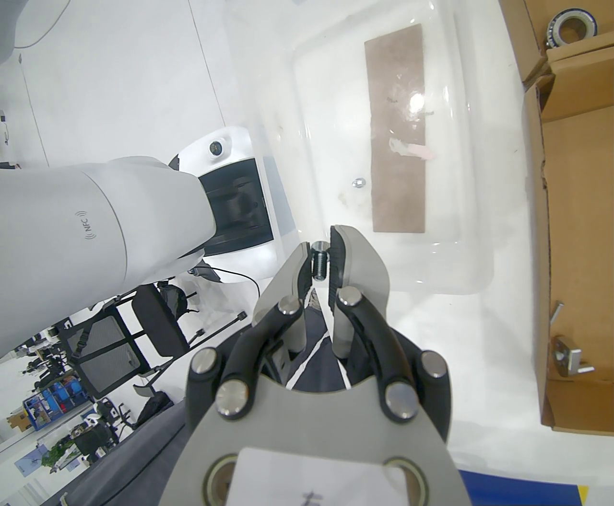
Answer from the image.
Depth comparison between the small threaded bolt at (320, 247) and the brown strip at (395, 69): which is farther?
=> The more distant is the brown strip.
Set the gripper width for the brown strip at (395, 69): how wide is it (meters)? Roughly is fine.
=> 0.06 m
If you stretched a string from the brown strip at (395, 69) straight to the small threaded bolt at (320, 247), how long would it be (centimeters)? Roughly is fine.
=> They're about 23 cm apart.
